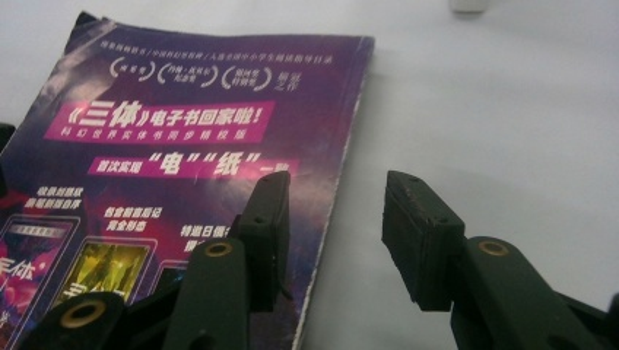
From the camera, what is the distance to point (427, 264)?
73 mm

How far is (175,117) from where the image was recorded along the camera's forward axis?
167 mm

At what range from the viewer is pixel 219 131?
0.513 ft

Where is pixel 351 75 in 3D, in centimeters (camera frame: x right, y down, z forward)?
(2.0, -4.8, 15.1)

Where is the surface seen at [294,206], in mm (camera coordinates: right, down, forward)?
(-6, 13, 132)

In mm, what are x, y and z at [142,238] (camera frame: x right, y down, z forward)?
(-75, 29, 143)

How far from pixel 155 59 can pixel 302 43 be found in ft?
0.30

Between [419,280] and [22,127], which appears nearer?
[419,280]

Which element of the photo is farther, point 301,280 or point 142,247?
point 142,247

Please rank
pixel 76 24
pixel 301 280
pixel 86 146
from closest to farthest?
pixel 301 280 → pixel 86 146 → pixel 76 24

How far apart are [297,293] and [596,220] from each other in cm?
12.1

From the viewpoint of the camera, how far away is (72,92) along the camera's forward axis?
0.19m

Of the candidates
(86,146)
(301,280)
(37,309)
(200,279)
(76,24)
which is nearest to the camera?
(200,279)

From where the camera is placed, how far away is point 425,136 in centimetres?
15.4

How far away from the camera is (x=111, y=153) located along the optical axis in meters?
0.17

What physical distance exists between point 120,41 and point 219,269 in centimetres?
19.8

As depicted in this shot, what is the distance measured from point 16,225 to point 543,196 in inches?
9.81

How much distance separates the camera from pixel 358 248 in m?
0.14

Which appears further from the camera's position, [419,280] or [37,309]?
[37,309]

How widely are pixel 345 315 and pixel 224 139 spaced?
0.318 feet

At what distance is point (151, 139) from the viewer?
165 millimetres

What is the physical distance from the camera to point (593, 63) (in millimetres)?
149

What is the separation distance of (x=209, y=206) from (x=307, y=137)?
0.175 ft
